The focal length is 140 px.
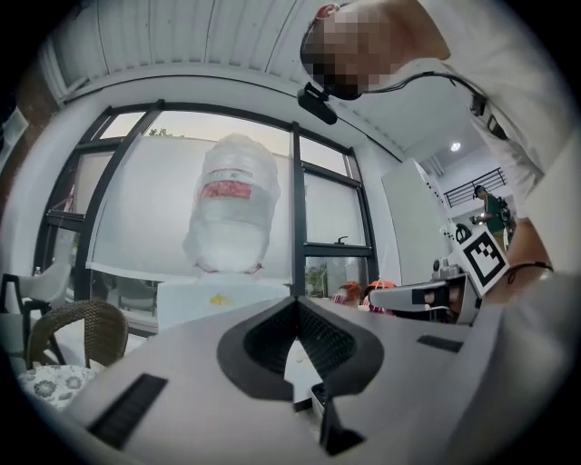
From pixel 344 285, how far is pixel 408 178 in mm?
1253

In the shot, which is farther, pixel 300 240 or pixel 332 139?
pixel 332 139

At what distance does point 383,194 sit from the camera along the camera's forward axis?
52.25 inches

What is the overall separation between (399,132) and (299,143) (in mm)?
1865

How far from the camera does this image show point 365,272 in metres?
1.380

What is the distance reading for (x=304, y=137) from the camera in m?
1.565

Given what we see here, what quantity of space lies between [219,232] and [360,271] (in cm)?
149.4

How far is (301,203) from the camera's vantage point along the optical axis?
1.125 m

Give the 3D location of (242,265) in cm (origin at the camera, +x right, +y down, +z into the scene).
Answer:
(-14.0, 9.6, 36.1)

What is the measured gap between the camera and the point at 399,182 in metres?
1.149

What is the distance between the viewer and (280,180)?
121.4 cm

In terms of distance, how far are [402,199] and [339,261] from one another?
0.890 m

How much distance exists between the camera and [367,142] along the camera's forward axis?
61.06 inches

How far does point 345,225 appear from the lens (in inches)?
53.51

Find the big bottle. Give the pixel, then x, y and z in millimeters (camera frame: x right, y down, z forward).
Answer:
(231, 204), at (-165, -71, 347)

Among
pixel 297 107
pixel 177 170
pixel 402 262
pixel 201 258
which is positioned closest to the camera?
pixel 201 258

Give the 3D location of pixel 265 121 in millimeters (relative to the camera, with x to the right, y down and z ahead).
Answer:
(-328, -1295, 1343)
